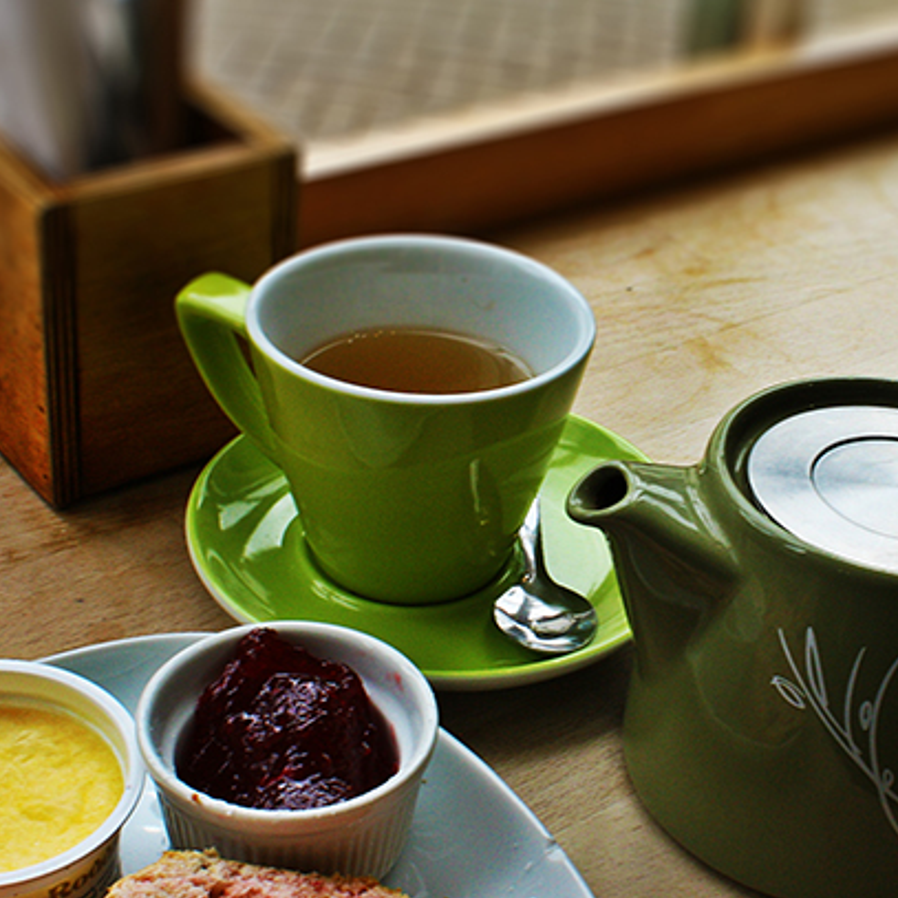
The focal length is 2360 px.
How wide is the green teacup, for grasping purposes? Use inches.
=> approx. 4.1 inches
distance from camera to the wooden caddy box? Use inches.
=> approx. 29.7 inches
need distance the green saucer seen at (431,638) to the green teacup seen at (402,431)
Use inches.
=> approx. 2.7 inches
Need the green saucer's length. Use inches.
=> approx. 5.2 inches
